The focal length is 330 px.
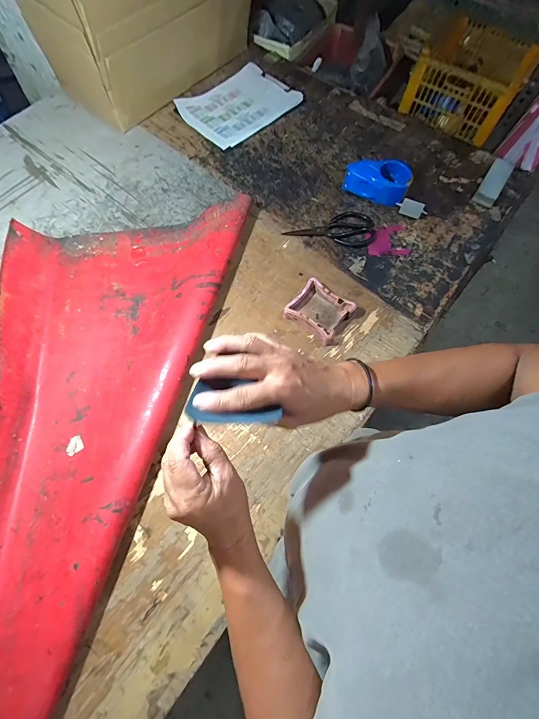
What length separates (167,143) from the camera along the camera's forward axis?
886mm

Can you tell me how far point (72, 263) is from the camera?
746 millimetres

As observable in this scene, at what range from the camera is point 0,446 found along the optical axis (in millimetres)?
547

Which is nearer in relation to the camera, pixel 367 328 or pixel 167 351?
pixel 167 351

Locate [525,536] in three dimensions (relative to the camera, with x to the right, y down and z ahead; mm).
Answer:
(142, 98, 182)

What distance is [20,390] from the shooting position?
1.940ft

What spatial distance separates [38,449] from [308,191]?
82.7 centimetres

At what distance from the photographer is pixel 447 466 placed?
244 mm

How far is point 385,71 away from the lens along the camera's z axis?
1024 mm

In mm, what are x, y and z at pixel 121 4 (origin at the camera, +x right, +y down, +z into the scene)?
(-366, -878, 813)

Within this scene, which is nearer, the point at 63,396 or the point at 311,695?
the point at 311,695

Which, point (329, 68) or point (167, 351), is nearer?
point (167, 351)

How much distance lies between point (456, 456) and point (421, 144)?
3.094 feet

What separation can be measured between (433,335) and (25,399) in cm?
153.2

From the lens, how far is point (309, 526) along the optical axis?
35.4 centimetres

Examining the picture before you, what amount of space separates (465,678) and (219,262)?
68.8 centimetres

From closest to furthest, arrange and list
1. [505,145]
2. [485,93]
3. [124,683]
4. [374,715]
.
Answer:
[374,715] → [124,683] → [485,93] → [505,145]

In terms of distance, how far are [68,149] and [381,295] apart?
0.891 meters

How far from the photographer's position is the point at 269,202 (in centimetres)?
83.2

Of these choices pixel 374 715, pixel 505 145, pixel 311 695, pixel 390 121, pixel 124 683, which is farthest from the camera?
pixel 505 145

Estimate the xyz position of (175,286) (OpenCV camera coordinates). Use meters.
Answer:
(-0.200, -0.157, 0.702)

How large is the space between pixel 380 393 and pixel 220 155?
829 millimetres

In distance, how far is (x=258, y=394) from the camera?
0.311 m
